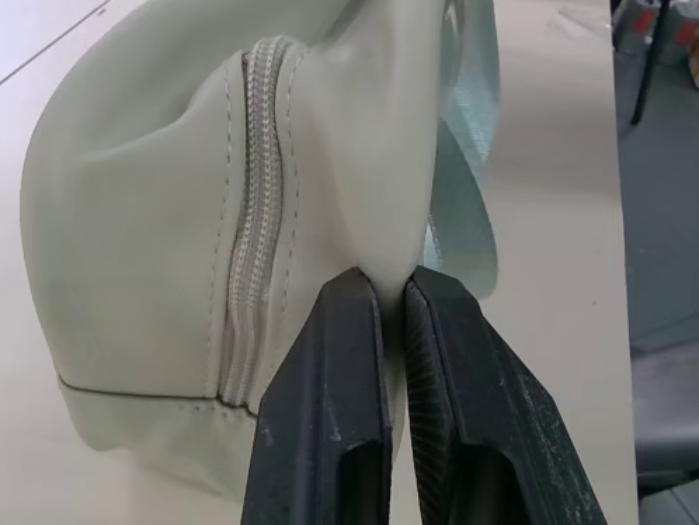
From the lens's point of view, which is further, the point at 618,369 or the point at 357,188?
the point at 618,369

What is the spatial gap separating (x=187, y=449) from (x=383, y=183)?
0.271 ft

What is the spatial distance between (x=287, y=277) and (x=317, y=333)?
0.035m

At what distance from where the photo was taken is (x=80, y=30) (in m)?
0.379

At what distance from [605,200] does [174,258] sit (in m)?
0.269

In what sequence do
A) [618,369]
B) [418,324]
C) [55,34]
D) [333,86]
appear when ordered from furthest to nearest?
[55,34] → [618,369] → [333,86] → [418,324]

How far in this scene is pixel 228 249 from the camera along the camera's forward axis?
110 mm

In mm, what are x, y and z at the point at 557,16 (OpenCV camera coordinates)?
(177, -210, 466)

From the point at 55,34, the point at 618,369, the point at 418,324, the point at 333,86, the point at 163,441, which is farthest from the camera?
the point at 55,34

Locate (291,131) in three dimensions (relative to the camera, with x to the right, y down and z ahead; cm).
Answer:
(-1.1, -2.4, 10.2)

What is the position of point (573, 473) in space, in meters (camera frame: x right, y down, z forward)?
(0.025, 0.023, 0.062)

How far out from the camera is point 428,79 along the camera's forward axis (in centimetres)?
10.3

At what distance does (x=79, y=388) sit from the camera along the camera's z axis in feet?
0.432

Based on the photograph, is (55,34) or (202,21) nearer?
(202,21)

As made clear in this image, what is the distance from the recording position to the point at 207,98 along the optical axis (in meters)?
0.106

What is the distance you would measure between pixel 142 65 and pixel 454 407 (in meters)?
0.095

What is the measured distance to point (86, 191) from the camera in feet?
0.360

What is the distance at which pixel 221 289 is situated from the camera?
112 millimetres

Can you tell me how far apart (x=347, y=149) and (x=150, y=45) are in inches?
2.12

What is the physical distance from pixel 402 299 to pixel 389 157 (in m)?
0.025

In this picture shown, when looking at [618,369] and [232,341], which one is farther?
[618,369]

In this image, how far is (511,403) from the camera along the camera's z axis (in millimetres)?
66

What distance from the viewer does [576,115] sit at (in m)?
0.367
